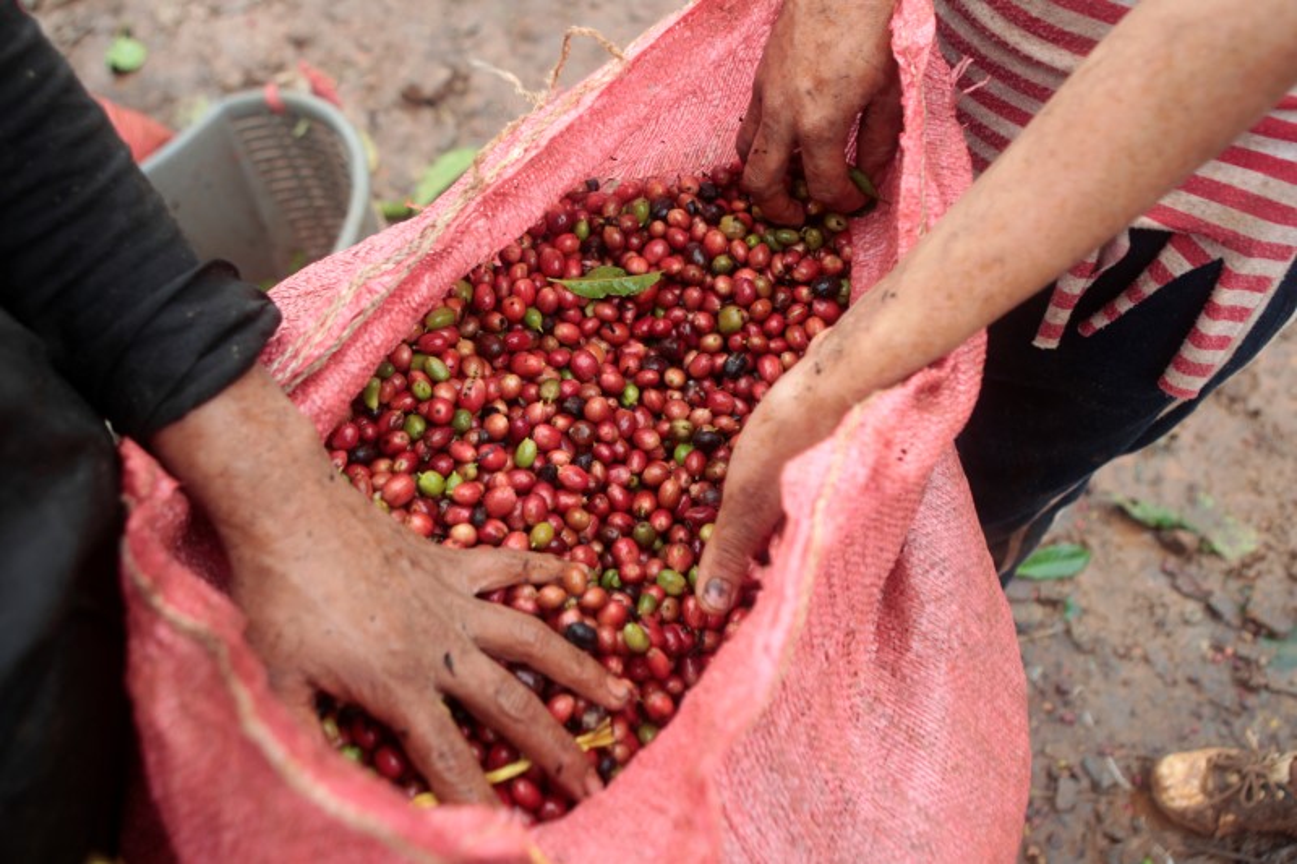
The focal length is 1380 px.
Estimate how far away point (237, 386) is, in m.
0.537
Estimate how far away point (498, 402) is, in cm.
70.1
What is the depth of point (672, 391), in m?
0.723
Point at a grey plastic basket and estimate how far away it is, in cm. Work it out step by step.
Pixel: (266, 183)
Edge pixels: (145, 172), (368, 193)
Size in pixels = sqrt((368 - 145)**2 + (193 - 172)**2) = 224 px
Real size ~ 18.0 cm
Distance = focal length * real size / size in pixels = 1380 * 18.0 / 224 = 110.9 cm
